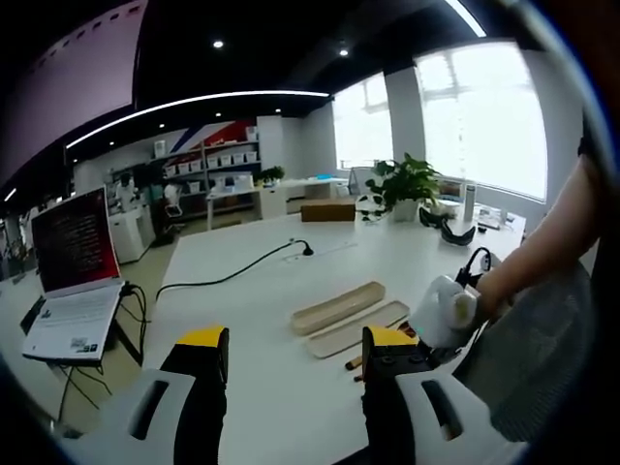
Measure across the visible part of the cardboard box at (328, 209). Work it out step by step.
Actual span: about 30.1 cm
Endpoints: (300, 209), (355, 209)
Span in the image = 355 - 300 = 55 px
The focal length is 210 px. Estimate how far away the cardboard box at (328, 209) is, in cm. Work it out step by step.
Depth = focal length * actual span / span in the image = 210 * 30.1 / 55 = 114.9 cm
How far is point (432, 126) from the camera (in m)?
2.250
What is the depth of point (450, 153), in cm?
212.0
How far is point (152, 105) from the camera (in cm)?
290.4
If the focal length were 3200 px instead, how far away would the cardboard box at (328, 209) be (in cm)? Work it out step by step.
Depth = focal length * actual span / span in the image = 3200 * 30.1 / 55 = 1751.3 cm
